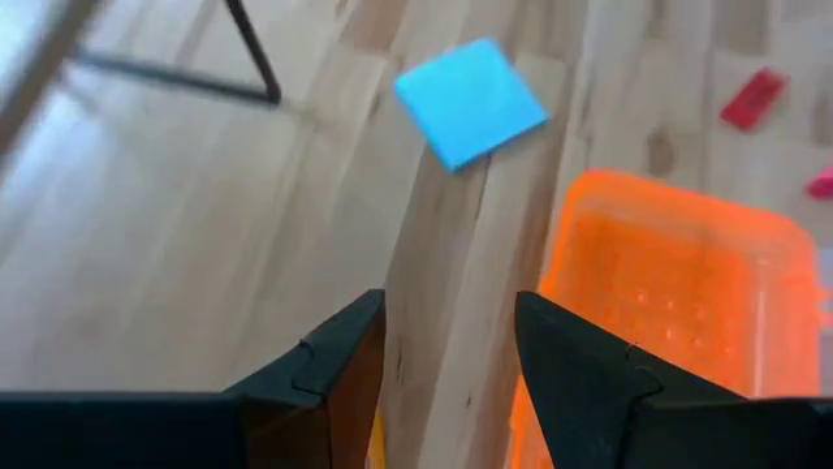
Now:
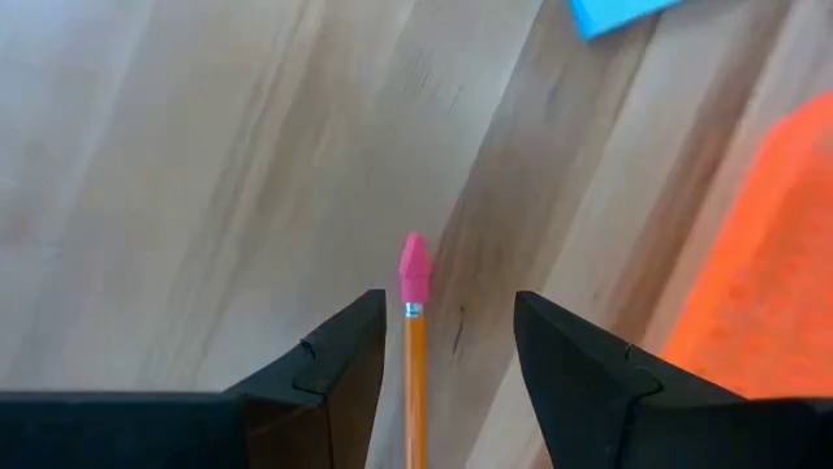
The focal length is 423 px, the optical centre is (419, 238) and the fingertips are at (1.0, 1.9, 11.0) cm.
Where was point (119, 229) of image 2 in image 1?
[170, 311]
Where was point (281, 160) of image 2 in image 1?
[276, 258]
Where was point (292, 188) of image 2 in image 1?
[283, 274]
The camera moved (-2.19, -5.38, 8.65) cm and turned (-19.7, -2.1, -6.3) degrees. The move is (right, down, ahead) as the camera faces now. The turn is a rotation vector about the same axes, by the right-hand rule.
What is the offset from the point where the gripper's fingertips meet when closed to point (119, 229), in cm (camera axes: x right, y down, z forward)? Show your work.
Match in image 1: (170, 311)
Lens distortion: small
With the camera's turn undone = (170, 311) rotated by (19.7, 2.1, 6.3) degrees = (189, 137)
Shift in y = 137 - 229 = -92 px
Pixels from centre = 137 - 238 = -101 px
Depth = (focal length * move down - pixels from centre * move ahead) / shift = (423 * (-5.38) - (-101) * 8.65) / (-92) = (-2275.74 - (-873.65)) / (-92) = -1402.09 / (-92) = 15.2 cm
Right of the camera ~ -10.9 cm
Down from the camera ~ -0.3 cm
From the fingertips = (right, down, depth) - fingertips = (-10.9, -0.3, 15.2) - (1.0, 1.9, 11.0) = (-11.9, -2.2, 4.2) cm
Between the fingers? no
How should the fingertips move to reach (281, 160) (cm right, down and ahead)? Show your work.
Match in image 1: (276, 258)
Lens distortion: small
With the camera's turn undone = (276, 258) rotated by (19.7, 2.1, 6.3) degrees = (293, 94)
Shift in y = 94 - 160 = -66 px
Pixels from centre = 94 - 238 = -144 px
Depth = (focal length * move down - pixels from centre * move ahead) / shift = (423 * (-5.38) - (-144) * 8.65) / (-66) = (-2275.74 - (-1245.6)) / (-66) = -1030.14 / (-66) = 15.6 cm
Right of the camera = (x - centre x) * depth / focal length = (281 - 419) * 15.6 / 423 = -5.1 cm
Down from the camera = (y - centre y) * depth / focal length = (160 - 238) * 15.6 / 423 = -2.9 cm
From the fingertips = (right, down, depth) - fingertips = (-5.1, -2.9, 15.6) - (1.0, 1.9, 11.0) = (-6.1, -4.8, 4.6) cm
Between the fingers? no
